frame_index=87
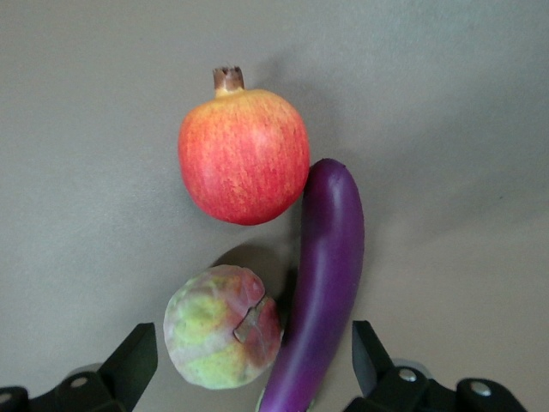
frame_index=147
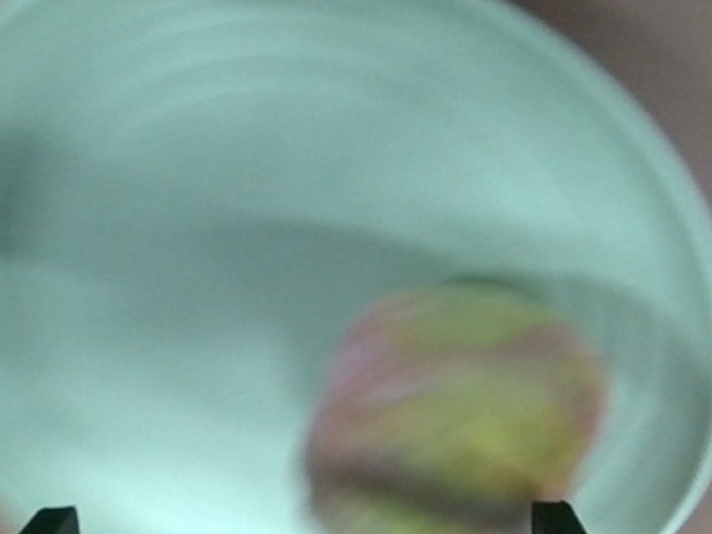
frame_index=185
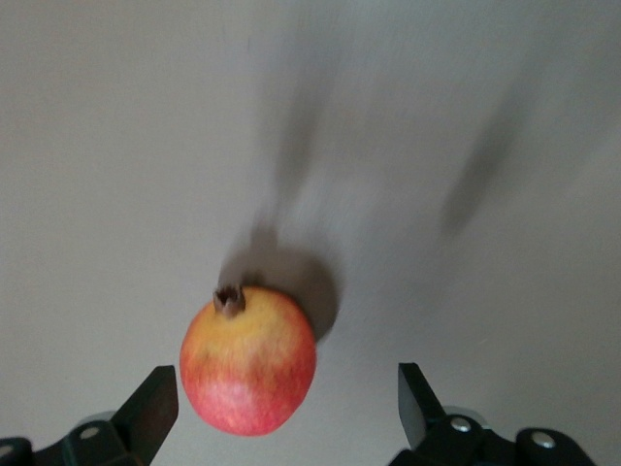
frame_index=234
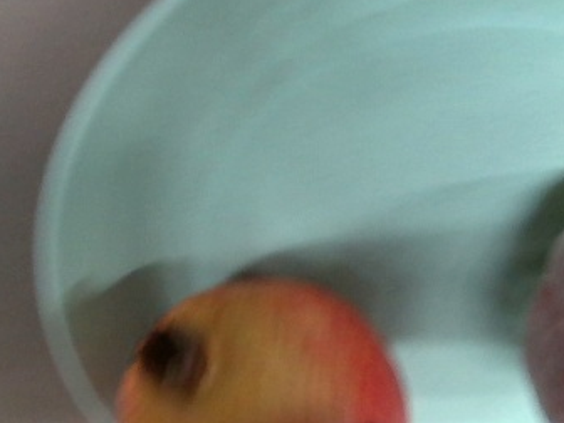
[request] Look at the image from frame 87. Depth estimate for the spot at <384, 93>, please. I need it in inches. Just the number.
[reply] 8.2
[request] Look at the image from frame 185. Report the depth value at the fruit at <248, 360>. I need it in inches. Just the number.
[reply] 7.0
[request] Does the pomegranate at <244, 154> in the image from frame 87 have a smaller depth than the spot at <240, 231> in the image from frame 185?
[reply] Yes.
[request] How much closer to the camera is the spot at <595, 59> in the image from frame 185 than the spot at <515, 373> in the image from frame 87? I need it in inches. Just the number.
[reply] 3.9
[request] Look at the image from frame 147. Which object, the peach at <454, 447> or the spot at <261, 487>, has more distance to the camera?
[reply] spot at <261, 487>
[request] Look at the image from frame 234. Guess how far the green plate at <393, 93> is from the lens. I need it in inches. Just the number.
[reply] 6.3
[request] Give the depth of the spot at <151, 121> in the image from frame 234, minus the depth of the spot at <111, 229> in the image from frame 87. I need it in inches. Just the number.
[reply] -3.3
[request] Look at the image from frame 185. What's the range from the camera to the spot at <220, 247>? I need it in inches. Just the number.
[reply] 8.7
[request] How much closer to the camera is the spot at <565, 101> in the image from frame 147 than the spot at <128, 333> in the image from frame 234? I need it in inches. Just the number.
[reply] 1.2
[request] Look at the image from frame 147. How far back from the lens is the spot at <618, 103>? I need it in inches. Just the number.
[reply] 6.2
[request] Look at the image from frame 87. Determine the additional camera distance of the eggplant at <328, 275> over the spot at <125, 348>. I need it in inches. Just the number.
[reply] 2.9
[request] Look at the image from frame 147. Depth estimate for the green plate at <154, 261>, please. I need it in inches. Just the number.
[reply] 8.5
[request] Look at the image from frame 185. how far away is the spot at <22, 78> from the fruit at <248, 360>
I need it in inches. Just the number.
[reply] 7.6
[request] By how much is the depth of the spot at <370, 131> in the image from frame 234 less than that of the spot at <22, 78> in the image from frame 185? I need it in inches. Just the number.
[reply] 1.4
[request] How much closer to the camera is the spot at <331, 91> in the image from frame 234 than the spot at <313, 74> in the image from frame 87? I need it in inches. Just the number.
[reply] 1.9
